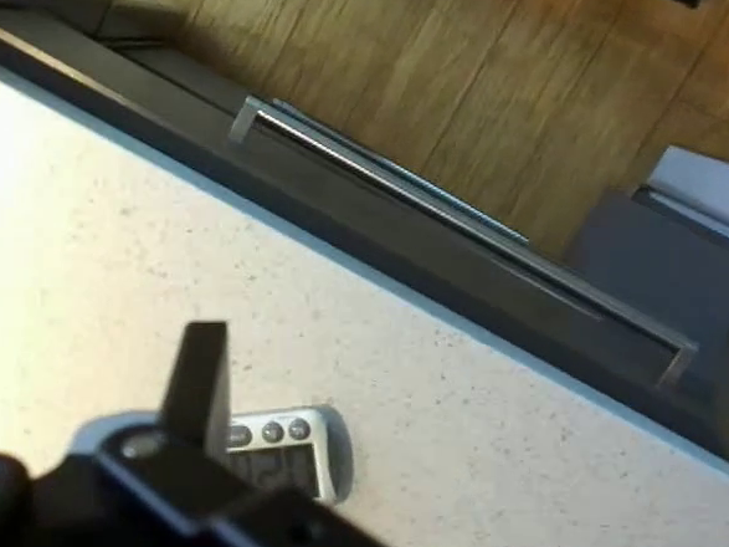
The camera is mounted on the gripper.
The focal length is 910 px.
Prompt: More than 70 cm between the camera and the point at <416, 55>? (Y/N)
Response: Y.

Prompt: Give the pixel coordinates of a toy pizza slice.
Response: I can't see the toy pizza slice here.

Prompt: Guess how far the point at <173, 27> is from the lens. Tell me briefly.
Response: The distance between the lens and the point at <173, 27> is 132.2 cm.

